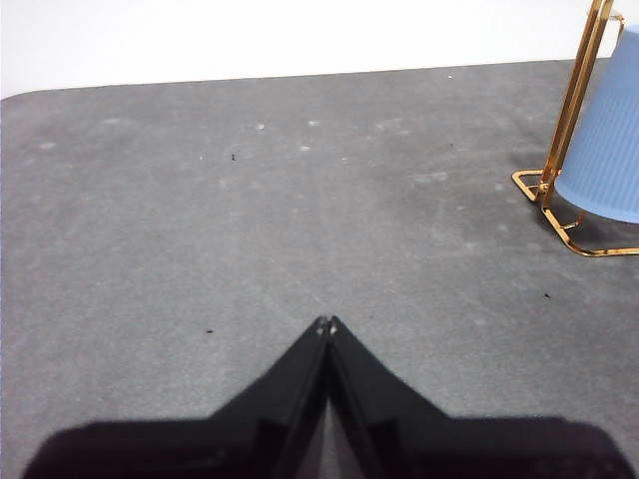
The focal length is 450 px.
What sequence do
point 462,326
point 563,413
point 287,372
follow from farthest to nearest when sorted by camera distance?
point 462,326 → point 563,413 → point 287,372

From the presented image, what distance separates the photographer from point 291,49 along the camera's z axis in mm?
675

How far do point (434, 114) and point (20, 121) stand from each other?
20.22 inches

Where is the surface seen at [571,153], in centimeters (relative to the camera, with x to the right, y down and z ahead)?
(17.1, -6.1, 31.8)

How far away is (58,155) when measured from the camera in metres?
0.484

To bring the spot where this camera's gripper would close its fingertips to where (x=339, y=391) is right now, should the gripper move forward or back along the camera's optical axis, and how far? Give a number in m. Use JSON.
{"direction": "back", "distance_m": 0.036}

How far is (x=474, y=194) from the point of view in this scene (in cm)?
40.4

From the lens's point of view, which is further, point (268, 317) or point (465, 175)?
point (465, 175)

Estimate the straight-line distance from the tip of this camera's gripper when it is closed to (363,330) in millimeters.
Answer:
151

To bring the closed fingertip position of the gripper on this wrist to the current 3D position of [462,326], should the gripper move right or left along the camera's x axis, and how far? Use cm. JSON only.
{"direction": "right", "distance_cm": 8.4}

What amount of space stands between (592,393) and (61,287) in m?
0.336

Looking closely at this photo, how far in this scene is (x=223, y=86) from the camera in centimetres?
65.7

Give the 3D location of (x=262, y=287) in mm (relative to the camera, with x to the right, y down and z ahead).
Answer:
(-45, 33, 312)

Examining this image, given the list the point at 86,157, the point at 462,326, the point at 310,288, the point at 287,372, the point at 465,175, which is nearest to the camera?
the point at 287,372

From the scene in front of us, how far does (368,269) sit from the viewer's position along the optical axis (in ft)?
1.065

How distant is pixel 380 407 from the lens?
0.081 meters

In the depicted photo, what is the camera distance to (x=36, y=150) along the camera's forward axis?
497 mm

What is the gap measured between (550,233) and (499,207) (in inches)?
1.87

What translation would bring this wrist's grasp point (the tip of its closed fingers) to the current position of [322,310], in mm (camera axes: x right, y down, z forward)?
(-3, 19, 160)

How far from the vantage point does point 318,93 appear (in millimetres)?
623

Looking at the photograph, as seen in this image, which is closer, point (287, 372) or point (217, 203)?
point (287, 372)

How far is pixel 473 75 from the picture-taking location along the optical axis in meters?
0.665

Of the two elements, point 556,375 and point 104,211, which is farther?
point 104,211

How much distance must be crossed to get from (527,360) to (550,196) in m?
0.171

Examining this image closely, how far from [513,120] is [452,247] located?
267 mm

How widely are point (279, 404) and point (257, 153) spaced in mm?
419

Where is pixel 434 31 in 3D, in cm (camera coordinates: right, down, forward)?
(16.1, -31.2, 68.0)
